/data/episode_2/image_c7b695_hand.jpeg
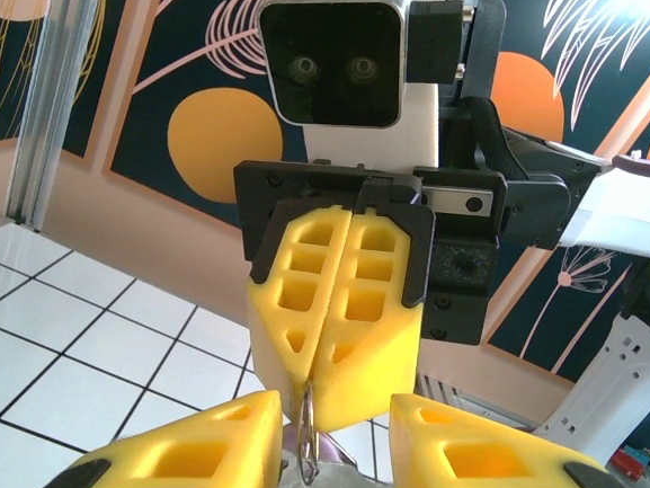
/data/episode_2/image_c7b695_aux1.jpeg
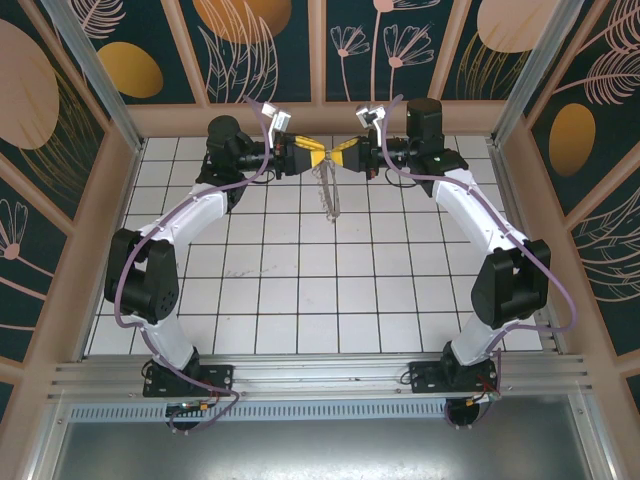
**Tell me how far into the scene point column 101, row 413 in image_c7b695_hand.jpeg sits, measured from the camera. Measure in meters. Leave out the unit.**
0.455

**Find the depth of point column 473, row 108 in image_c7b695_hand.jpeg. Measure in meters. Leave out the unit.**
0.230

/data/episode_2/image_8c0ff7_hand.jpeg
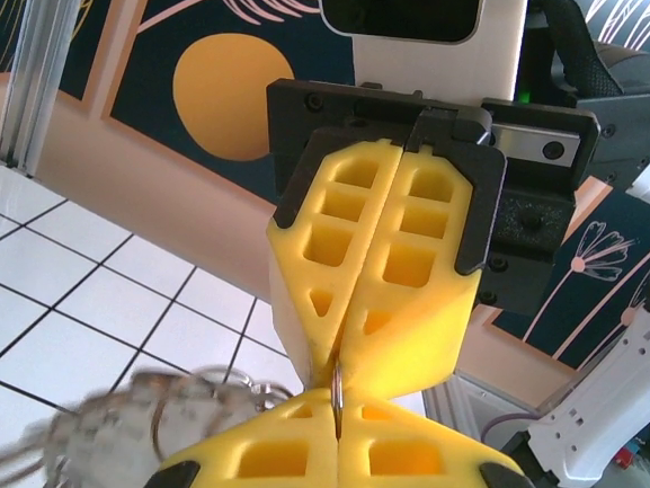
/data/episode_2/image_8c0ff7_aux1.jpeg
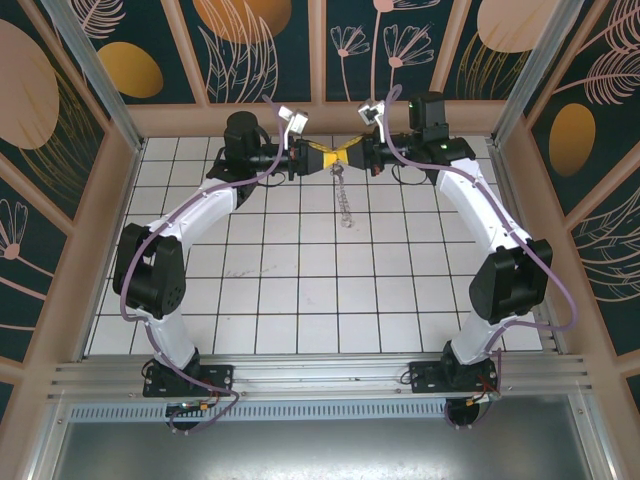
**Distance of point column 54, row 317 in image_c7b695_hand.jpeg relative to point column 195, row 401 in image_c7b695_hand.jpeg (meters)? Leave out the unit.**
0.201

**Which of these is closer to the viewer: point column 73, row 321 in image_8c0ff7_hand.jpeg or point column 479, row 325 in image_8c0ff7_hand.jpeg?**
point column 73, row 321 in image_8c0ff7_hand.jpeg

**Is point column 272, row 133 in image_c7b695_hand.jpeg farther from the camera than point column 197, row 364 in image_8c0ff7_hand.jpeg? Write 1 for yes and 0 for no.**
1

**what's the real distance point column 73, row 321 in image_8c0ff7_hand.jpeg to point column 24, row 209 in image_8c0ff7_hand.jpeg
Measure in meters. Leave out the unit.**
0.198

